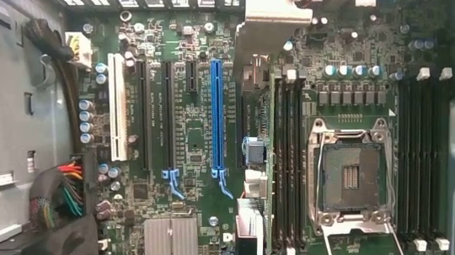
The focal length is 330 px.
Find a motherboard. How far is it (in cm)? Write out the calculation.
Position in the image: (177, 131)
Edges: (84, 144), (445, 150)
Apparent size = sqrt((445 - 84)**2 + (150 - 144)**2) = 361 px
Physical size ~ 31.5 cm
Distance = focal length * physical size / apparent size = 330 * 31.5 / 361 = 28.8 cm
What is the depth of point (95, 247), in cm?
25.4
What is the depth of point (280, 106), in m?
0.282
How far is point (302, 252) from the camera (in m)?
0.278
